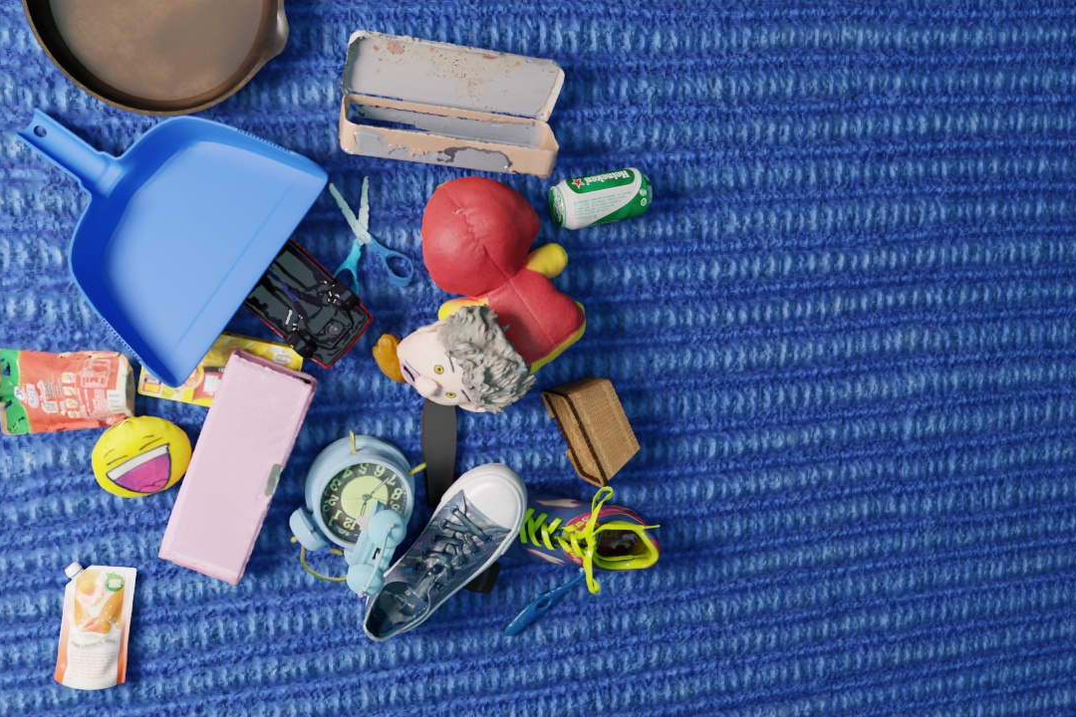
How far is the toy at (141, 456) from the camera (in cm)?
90.2
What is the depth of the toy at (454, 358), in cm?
90.7
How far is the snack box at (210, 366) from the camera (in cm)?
91.9
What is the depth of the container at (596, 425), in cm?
99.6
